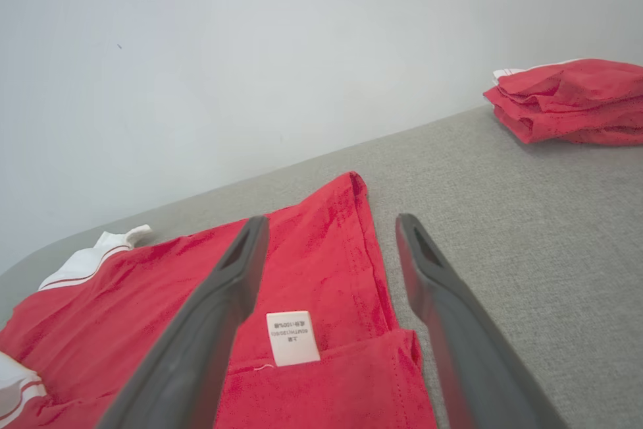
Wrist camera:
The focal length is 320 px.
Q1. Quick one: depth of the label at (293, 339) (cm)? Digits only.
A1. 18.2

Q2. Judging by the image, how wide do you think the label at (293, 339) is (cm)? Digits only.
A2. 2.5

